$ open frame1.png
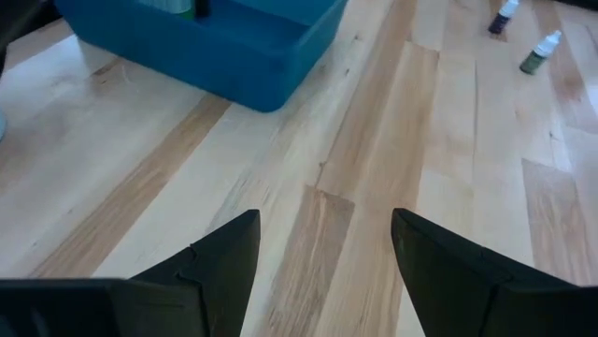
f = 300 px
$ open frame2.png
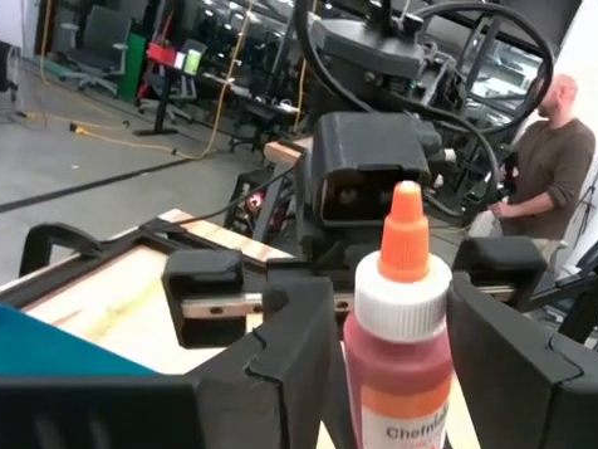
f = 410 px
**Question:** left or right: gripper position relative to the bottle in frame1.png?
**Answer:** Left.

